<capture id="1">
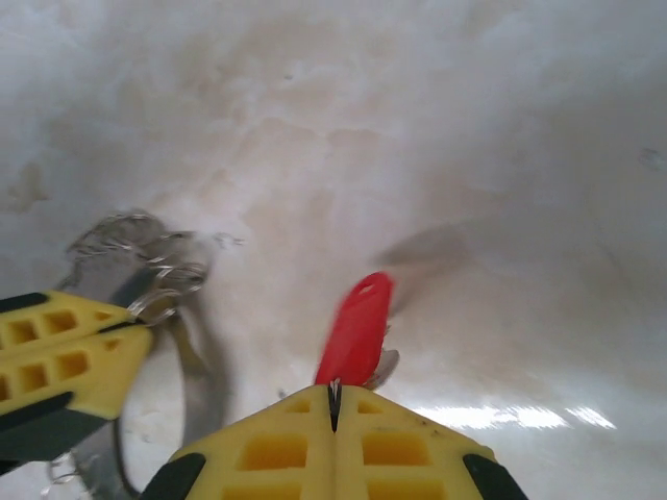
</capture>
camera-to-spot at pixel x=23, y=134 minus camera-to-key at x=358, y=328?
5.3 inches
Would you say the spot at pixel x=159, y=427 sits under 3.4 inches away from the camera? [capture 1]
no
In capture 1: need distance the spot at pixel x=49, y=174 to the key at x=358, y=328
8.8 inches
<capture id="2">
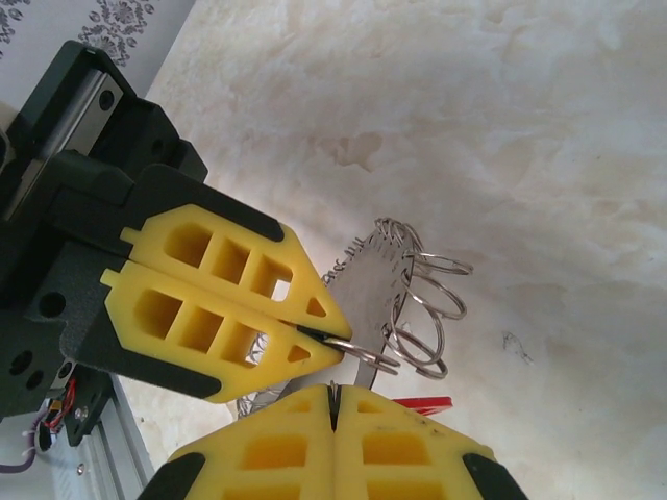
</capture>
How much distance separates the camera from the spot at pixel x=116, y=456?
13.6 inches
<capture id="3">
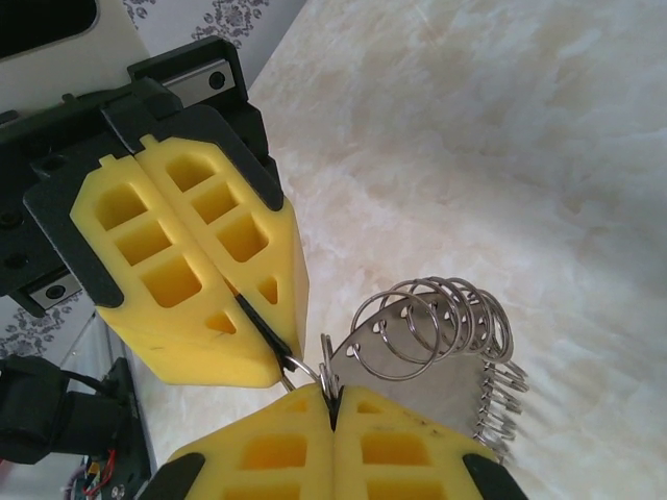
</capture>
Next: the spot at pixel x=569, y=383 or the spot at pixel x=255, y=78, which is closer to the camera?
the spot at pixel x=569, y=383
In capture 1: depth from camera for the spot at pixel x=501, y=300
5.2 inches
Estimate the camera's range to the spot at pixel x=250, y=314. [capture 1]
7.0 inches
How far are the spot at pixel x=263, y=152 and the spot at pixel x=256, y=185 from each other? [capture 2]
1.3 inches
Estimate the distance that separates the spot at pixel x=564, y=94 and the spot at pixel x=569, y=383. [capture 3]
7.2 inches
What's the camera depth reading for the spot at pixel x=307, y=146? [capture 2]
12.3 inches
